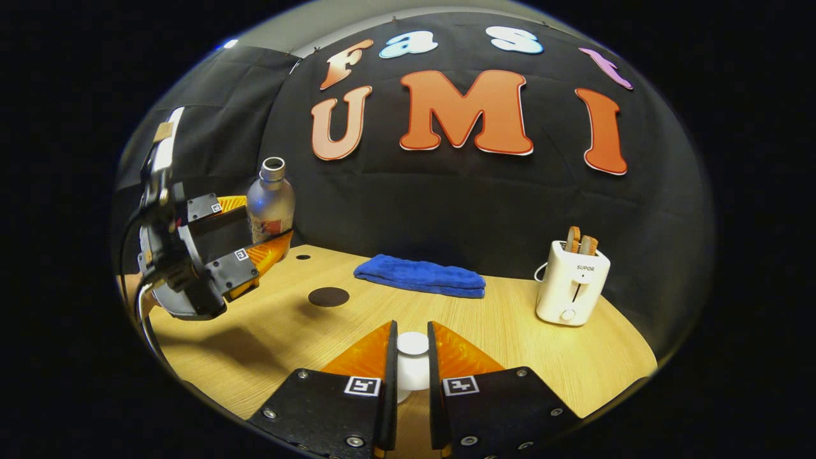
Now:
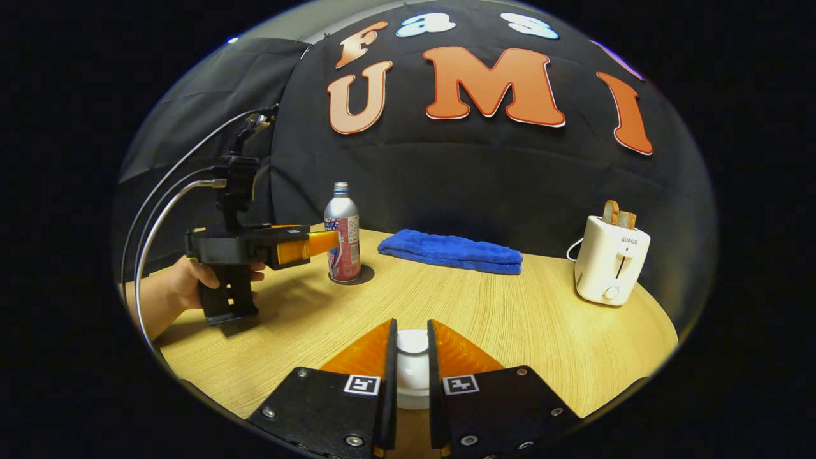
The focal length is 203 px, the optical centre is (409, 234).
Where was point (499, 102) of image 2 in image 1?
[469, 132]
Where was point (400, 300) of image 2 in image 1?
[370, 321]
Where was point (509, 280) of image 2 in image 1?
[471, 303]
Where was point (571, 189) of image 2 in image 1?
[537, 215]
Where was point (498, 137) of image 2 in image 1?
[467, 167]
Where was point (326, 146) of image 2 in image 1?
[308, 170]
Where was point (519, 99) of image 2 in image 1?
[488, 128]
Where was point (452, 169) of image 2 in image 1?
[422, 198]
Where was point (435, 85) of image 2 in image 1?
[410, 115]
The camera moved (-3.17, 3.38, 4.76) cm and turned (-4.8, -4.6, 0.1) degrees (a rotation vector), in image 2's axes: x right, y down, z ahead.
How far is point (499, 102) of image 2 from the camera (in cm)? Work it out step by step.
Same point in image 1: (469, 132)
Lens distortion: too large to triangulate
Depth ≈ 36.6 cm
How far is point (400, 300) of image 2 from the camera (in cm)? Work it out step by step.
Same point in image 1: (370, 321)
Lens distortion: too large to triangulate
Depth ≈ 32.5 cm
